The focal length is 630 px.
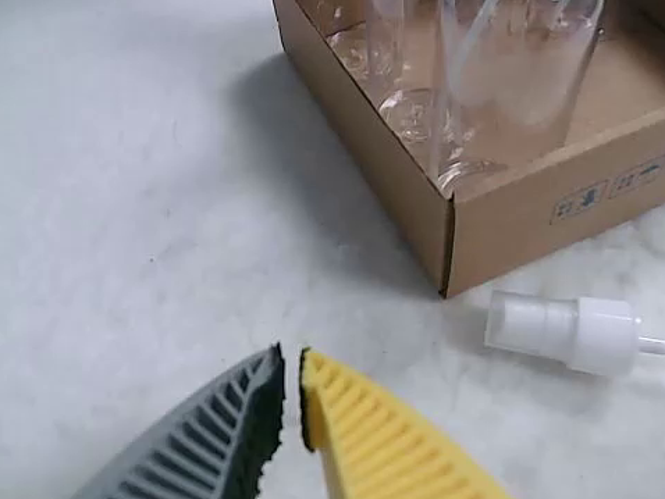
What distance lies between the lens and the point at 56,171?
10.24 inches

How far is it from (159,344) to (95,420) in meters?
0.030

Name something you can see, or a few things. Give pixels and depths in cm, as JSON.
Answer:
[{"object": "box", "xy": [605, 193], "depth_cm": 19.8}]

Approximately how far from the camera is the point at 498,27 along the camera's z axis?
158 mm

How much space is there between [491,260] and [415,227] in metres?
0.027

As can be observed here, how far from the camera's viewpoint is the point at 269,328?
210 millimetres

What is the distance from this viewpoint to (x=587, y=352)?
0.593ft

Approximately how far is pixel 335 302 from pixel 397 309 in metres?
0.021

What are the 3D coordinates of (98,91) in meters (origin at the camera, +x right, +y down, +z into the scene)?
(-0.107, -0.073, 0.287)

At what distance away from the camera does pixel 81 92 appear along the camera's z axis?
28.7 cm

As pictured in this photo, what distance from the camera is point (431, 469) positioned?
0.296 feet

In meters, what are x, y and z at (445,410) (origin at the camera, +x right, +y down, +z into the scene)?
(0.034, 0.048, 0.189)

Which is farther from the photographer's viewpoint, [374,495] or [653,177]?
[653,177]

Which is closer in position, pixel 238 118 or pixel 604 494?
pixel 604 494

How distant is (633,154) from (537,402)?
3.08 inches

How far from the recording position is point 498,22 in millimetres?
157

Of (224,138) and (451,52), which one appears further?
(224,138)

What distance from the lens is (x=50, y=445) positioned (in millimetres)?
194
